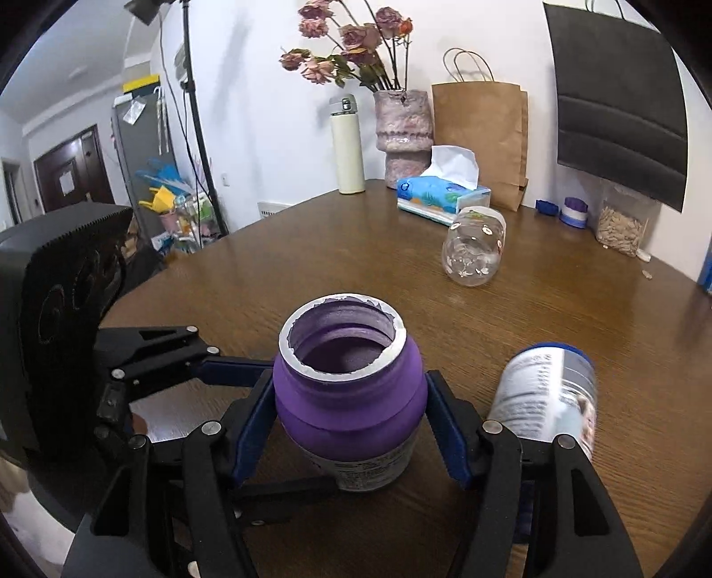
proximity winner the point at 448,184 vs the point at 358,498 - The point at 358,498.
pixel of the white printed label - 377,471
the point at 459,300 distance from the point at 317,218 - 0.313m.
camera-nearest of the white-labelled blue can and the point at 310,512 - The white-labelled blue can.
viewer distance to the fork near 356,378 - Not in view.
